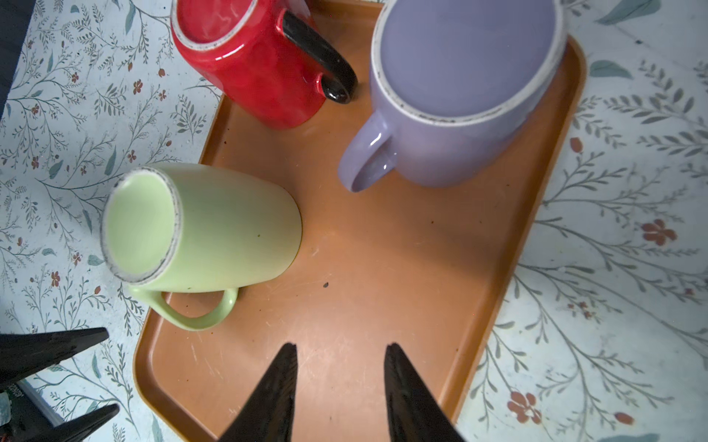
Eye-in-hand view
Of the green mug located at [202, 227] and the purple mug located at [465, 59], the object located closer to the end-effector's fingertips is the green mug.
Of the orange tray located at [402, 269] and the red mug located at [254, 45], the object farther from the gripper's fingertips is the red mug.
